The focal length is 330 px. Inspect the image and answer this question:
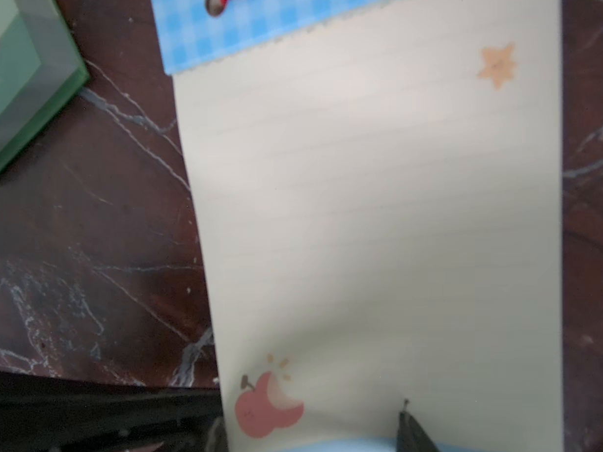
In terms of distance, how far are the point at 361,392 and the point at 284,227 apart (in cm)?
4.9

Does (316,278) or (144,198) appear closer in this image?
(316,278)

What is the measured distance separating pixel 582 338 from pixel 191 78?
0.409ft

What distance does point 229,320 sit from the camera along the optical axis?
0.10 m

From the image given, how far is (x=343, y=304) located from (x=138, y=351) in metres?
0.10

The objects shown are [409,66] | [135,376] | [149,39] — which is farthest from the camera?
[135,376]

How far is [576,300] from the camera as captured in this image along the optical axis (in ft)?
0.28

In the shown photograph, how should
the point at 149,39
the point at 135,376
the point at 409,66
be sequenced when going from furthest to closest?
the point at 135,376
the point at 149,39
the point at 409,66

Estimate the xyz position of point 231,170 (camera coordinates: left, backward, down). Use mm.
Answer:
(20, -95, -14)

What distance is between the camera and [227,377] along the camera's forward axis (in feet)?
0.33

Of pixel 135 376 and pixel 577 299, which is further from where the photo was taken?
pixel 135 376

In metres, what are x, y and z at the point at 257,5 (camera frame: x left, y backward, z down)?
(0.011, -0.084, -0.050)

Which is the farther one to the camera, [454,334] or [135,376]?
[135,376]

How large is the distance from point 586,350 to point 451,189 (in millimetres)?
57

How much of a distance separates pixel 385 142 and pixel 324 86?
0.064 ft

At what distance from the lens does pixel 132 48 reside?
0.388ft

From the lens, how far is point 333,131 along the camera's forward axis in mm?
84

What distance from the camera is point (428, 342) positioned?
86mm

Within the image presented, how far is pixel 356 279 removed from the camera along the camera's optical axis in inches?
3.49

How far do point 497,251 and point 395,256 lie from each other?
2.4cm

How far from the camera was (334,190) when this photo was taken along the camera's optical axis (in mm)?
87

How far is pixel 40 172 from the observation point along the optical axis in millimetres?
145

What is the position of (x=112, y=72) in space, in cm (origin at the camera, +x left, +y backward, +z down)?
(6.7, -12.3, -5.1)
